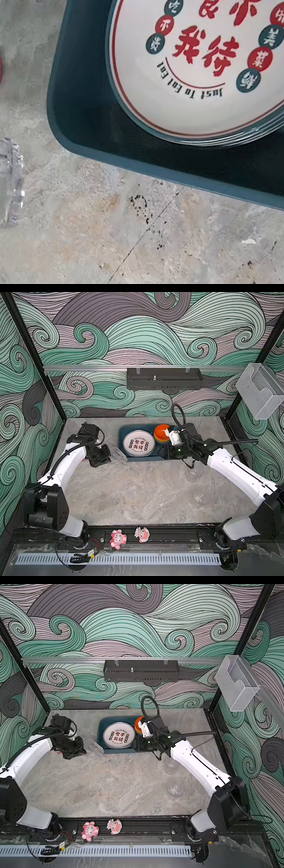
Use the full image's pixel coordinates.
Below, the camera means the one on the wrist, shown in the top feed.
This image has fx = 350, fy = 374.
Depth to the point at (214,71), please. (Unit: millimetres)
292 mm
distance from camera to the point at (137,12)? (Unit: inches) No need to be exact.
13 in
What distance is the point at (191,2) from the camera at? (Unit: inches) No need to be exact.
13 in
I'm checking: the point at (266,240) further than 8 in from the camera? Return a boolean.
True
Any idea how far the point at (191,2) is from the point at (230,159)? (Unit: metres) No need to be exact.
0.13 m
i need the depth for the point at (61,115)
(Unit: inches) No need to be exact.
13 in
